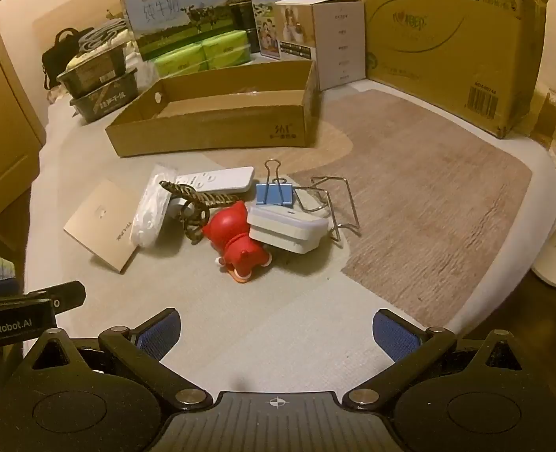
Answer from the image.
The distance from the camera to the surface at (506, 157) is 34.8 cm.
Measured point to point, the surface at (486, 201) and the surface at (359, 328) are 23.3 cm apart.
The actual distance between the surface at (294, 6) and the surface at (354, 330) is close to 54.0 cm.
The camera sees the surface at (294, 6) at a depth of 43.7 cm.
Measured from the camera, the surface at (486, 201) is 29.6 cm away.
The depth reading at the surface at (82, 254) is 32.7 cm.
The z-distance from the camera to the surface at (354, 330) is 22.4 cm.
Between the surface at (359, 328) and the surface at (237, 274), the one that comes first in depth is the surface at (359, 328).
